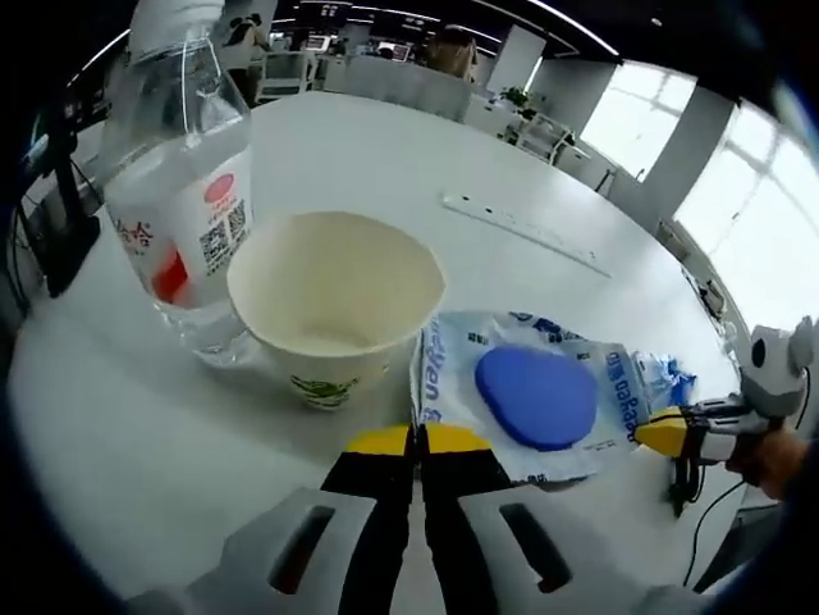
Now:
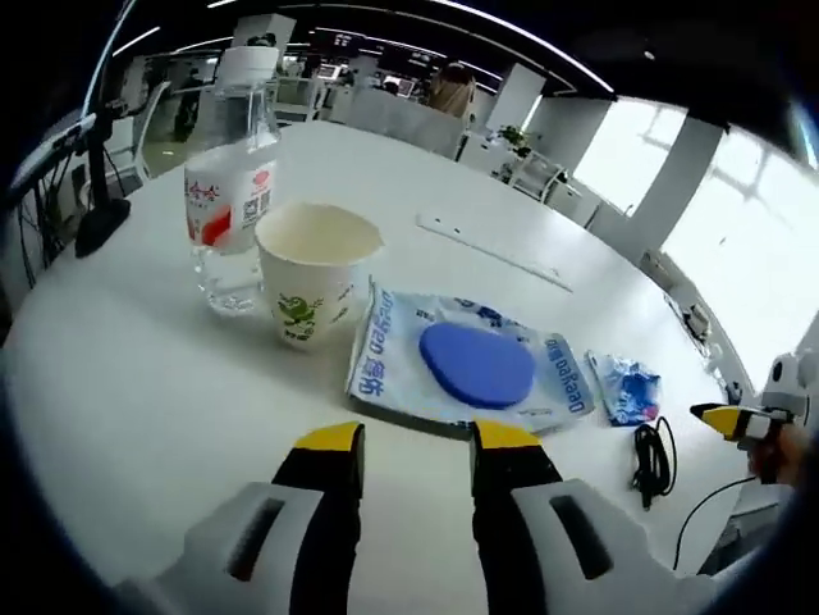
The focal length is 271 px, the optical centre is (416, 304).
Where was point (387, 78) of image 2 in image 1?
[380, 45]
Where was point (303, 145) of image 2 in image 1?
[297, 120]
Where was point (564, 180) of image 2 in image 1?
[572, 142]
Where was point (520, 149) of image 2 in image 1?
[524, 111]
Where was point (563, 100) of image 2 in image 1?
[565, 62]
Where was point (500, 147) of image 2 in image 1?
[505, 109]
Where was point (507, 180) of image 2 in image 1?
[514, 142]
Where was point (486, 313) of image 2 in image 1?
[544, 325]
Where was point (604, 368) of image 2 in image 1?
[651, 373]
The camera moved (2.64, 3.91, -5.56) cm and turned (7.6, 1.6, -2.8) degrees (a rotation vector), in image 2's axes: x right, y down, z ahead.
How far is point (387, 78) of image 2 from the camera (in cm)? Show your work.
In image 1: (380, 45)
Lens distortion: too large to triangulate
Depth ≈ 230.5 cm
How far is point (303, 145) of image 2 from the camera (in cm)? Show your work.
In image 1: (297, 120)
Lens distortion: too large to triangulate
Depth ≈ 49.4 cm
